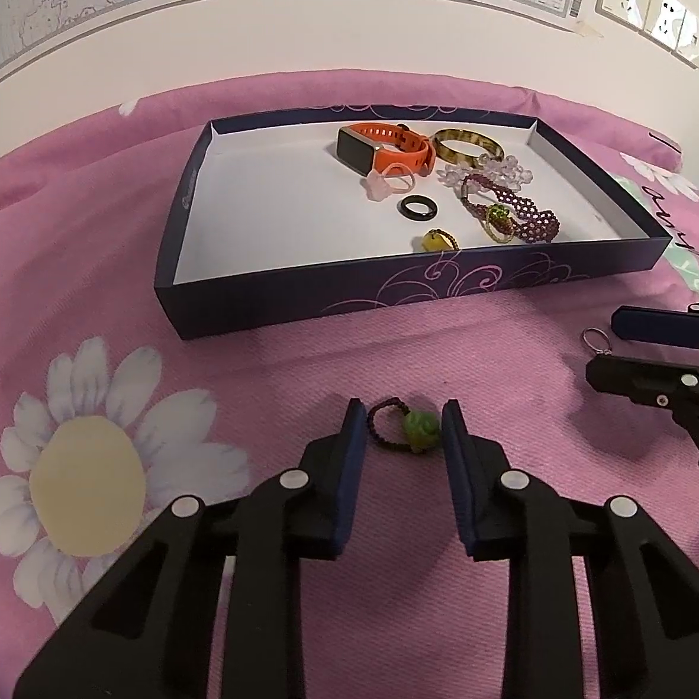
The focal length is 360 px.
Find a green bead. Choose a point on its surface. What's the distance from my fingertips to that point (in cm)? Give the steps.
Where the fingertips would meet: pixel (401, 415), depth ≈ 13.1 cm
Green bead: pixel (422, 428), depth ≈ 12.1 cm
Ahead = object depth − fingertip depth = 12.1 − 13.1 = -1.0 cm
Right of the fingertips ≈ 0.7 cm
Down from the fingertips ≈ 0.2 cm
Straight-line distance = √(ahead² + right² + down²) = √((-1.0)² + 0.7² + 0.2²) = 1.2 cm
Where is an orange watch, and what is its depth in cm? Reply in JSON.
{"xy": [360, 145], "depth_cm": 21.8}
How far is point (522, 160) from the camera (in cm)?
28.7
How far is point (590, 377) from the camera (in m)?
0.143
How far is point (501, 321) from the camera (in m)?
0.167
